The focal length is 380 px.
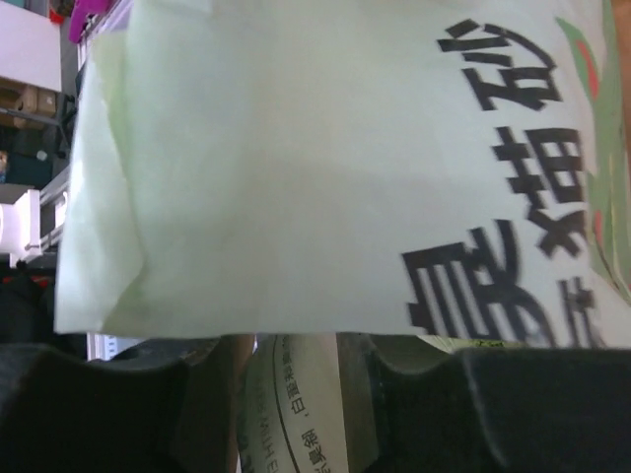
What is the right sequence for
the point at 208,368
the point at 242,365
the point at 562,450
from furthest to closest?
the point at 242,365, the point at 208,368, the point at 562,450

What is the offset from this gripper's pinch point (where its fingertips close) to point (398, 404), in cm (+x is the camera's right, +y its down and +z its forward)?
(1.8, 0.2, -10.0)

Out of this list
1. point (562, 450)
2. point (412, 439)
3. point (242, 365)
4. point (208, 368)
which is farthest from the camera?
point (242, 365)

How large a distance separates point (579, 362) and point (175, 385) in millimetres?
53

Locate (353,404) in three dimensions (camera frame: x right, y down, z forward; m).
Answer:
(0.010, 0.040, 0.090)

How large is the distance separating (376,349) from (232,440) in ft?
0.171

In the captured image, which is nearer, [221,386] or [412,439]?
[412,439]

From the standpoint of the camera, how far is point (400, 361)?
0.222ft

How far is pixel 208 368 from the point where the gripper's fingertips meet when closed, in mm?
74

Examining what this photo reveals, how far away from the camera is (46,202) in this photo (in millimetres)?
878

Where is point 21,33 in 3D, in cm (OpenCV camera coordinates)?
(-268.8, -184.6, 350.7)

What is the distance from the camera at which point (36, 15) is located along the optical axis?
11.937 feet

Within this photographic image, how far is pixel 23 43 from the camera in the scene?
3.501m

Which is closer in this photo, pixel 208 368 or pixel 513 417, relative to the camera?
pixel 513 417

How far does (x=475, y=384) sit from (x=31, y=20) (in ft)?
16.075

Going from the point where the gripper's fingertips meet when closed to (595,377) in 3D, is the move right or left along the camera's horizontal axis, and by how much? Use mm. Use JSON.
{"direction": "right", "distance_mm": 30}

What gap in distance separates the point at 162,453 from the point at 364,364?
3.7 centimetres

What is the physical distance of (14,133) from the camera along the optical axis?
145.52 inches

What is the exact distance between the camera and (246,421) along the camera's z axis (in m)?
0.116

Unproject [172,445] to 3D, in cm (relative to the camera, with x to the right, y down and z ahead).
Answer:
(-2.3, 3.5, 6.3)

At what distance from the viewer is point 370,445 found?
6.9cm

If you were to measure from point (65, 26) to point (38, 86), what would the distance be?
0.696 metres

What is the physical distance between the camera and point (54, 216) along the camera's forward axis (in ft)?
2.789

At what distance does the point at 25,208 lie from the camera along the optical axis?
2.777 feet

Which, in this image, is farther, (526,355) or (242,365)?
(242,365)
